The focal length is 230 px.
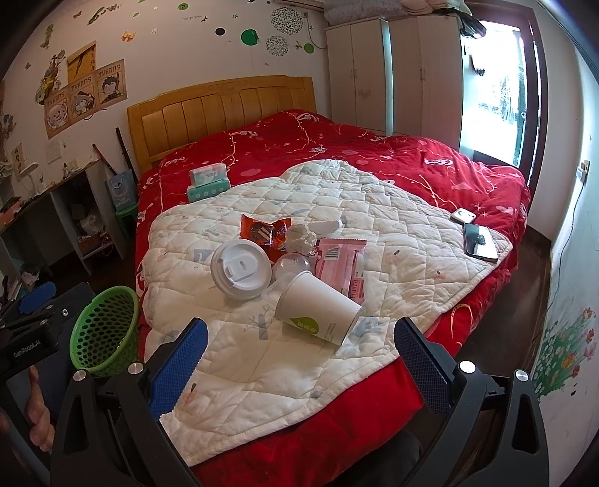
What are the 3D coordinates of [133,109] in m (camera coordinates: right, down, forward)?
(-1.293, -1.143, 1.177)

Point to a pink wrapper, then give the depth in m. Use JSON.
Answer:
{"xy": [344, 262], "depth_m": 0.335}

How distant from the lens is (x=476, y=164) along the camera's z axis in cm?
93.3

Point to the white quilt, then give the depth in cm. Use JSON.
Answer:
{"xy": [262, 348], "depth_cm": 25.7}

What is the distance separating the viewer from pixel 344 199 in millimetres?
624

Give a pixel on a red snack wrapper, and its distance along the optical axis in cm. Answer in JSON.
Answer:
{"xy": [264, 230], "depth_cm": 38.6}

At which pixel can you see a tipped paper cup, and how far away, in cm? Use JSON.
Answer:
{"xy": [318, 313], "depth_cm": 24.4}

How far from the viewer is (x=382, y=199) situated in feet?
1.992

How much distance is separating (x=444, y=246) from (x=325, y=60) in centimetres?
259.2

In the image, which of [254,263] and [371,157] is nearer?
[254,263]

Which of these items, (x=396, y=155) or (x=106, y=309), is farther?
(x=396, y=155)

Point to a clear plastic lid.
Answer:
(290, 264)

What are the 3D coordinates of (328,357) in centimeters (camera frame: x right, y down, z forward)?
(3.5, 11.7, 24.5)

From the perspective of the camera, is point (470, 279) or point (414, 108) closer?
point (470, 279)

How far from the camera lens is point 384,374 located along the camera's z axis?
0.214 meters

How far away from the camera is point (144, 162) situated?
1445mm

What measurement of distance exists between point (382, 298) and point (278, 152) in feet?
3.752

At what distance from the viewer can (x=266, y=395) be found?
19.9 cm

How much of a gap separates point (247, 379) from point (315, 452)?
0.113m

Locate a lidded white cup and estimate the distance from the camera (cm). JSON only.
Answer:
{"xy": [242, 270], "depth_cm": 31.7}

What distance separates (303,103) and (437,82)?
1307 mm

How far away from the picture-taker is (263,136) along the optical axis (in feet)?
5.083

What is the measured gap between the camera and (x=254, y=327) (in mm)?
285
